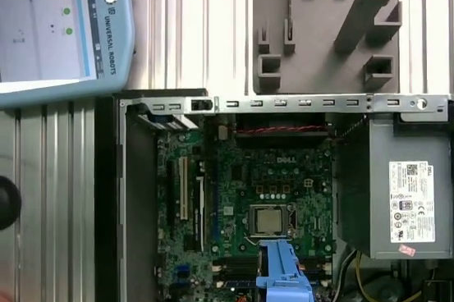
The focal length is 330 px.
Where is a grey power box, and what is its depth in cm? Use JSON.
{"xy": [396, 194], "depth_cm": 30.9}
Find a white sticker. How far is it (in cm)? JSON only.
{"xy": [411, 178], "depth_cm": 30.9}
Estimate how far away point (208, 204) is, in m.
0.397
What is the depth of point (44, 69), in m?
0.444
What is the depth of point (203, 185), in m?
0.383
